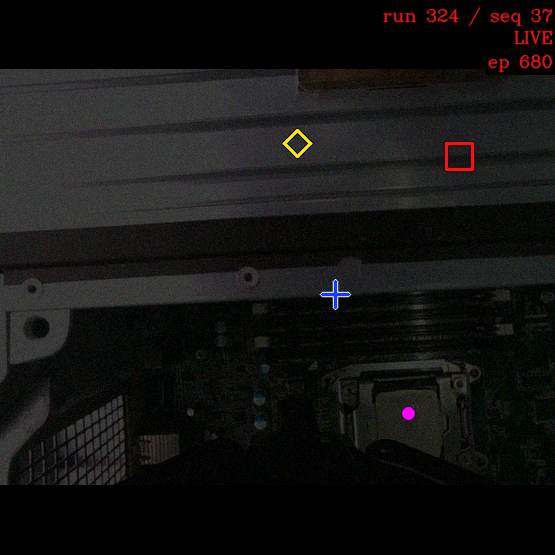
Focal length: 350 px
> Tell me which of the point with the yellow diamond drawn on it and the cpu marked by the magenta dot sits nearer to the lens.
The cpu marked by the magenta dot
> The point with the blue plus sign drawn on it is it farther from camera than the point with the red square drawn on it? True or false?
False
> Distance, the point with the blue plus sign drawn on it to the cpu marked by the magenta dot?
171mm
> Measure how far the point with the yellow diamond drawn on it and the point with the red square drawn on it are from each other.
122mm
